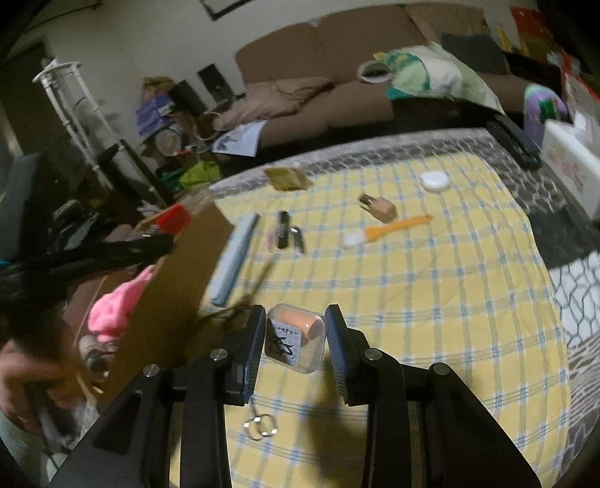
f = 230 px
(1) Identify whichever of point (230, 357) and the foundation bottle located at (379, 207) lies farther from the camera.
1: point (230, 357) 2: the foundation bottle located at (379, 207)
Solution: 2: the foundation bottle located at (379, 207)
(2) How far away does the white round case located at (434, 181) sit from the point where this was shot?
1: 137 millimetres 2: 68 millimetres 3: 274 millimetres 4: 547 millimetres
Solution: 3: 274 millimetres
(3) Is the distance from the camera to the orange brush located at (390, 229) smaller than the distance from the camera to the black tube located at (283, 229)?
1: No 2: Yes
Solution: 2: Yes
(4) How far into the scene is point (271, 329), counting from the camera?
1: 209 millimetres 2: 115 millimetres
Solution: 2: 115 millimetres
(5) How much farther from the camera is point (351, 97) than point (340, 227)?
1: 134 millimetres 2: 478 millimetres 3: 253 millimetres
Solution: 2: 478 millimetres
(6) is point (289, 111) nearer to camera compared to the pale blue nail file located at (234, 259)
1: No 2: Yes
Solution: 1: No
